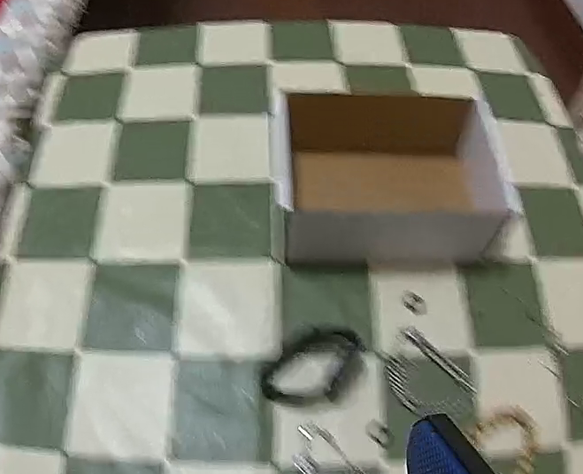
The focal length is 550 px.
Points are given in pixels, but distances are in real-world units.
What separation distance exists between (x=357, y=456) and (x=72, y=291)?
0.26 metres

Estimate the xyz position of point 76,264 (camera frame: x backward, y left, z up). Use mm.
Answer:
(-427, 178, -22)

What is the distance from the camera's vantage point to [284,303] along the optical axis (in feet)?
1.37

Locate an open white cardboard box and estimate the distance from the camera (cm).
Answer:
[395, 181], 48.5 cm

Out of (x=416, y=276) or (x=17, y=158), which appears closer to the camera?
(x=416, y=276)

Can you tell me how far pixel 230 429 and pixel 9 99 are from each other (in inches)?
17.07

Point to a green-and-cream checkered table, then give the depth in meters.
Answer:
[142,225], 0.451 meters

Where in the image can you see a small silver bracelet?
[324, 464]

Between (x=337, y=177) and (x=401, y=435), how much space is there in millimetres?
228

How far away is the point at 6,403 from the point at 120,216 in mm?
187

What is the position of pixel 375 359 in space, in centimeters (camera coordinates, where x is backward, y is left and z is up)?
(-39.7, -6.5, -9.0)

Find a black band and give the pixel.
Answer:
(312, 376)

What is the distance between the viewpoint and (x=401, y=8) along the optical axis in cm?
138.0

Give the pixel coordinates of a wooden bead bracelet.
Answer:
(511, 431)

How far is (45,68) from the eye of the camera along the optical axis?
1.969 feet

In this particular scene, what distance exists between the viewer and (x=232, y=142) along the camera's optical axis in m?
0.50

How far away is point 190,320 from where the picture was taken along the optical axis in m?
0.41

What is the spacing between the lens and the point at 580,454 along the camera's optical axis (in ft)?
1.19

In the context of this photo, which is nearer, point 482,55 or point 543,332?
point 543,332

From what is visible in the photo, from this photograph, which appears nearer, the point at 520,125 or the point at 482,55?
the point at 520,125

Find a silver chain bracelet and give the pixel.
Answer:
(430,373)

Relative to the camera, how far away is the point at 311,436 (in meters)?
0.36

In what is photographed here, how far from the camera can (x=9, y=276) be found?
0.42 meters
